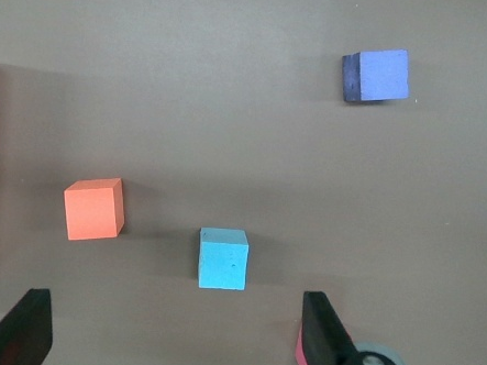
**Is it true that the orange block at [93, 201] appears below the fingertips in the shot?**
No

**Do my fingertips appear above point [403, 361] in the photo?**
Yes

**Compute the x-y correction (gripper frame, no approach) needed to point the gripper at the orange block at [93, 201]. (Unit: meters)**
Left by 0.125 meters, then down by 0.043 meters

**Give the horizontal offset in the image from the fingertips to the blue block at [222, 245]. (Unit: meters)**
Right by 0.030 meters

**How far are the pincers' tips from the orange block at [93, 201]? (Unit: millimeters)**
~372 millimeters

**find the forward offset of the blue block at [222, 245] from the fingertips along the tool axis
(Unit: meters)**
~0.354 meters

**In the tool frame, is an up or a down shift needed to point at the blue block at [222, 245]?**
Down

